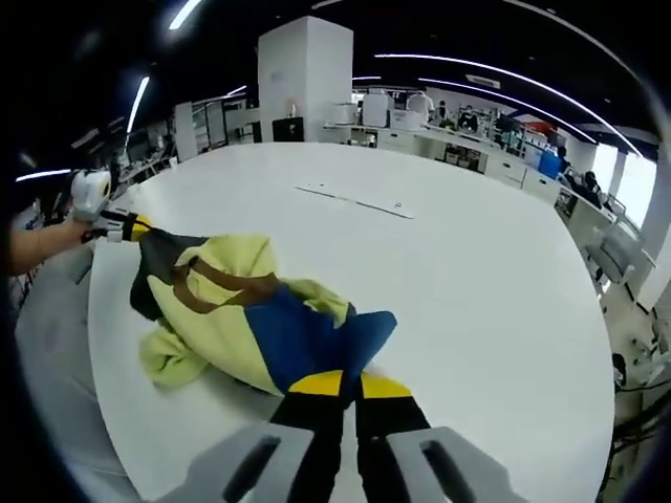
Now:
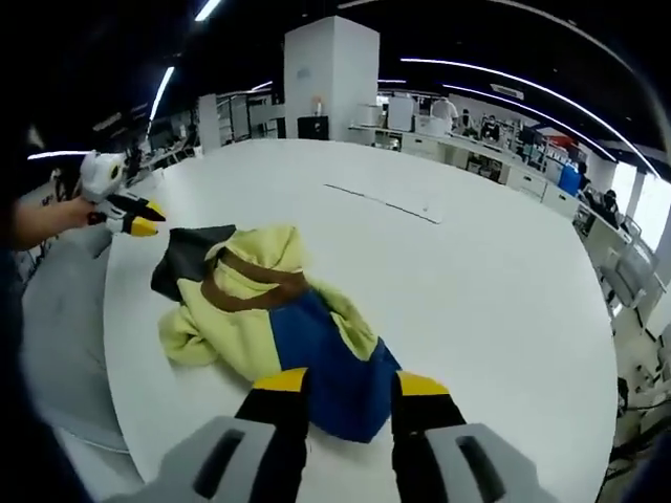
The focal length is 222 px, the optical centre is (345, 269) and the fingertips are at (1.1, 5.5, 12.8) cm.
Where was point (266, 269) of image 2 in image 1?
[239, 277]
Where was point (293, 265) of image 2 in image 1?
[265, 272]
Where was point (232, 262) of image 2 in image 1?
[205, 271]
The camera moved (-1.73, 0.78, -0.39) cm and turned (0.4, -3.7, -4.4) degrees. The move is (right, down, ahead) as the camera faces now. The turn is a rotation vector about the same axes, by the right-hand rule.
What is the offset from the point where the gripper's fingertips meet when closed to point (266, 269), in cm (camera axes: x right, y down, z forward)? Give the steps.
In image 1: (239, 277)
Lens distortion: too large to triangulate
Depth by eye ~ 21.9 cm
Right of the camera ~ -8.2 cm
Down from the camera ~ 0.0 cm
From the fingertips = (right, down, depth) - fingertips = (-8.2, 0.0, 21.9) - (1.1, 5.5, 12.8) = (-9.3, -5.5, 9.1) cm
Is that point where the fingertips would close? no
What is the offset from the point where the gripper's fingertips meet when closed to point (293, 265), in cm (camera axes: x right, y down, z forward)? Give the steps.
In image 1: (265, 272)
Lens distortion: too large to triangulate
Depth by eye ~ 27.4 cm
Right of the camera ~ -6.6 cm
Down from the camera ~ -0.5 cm
From the fingertips = (right, down, depth) - fingertips = (-6.6, -0.5, 27.4) - (1.1, 5.5, 12.8) = (-7.7, -6.0, 14.6) cm
Is that point where the fingertips would close? no
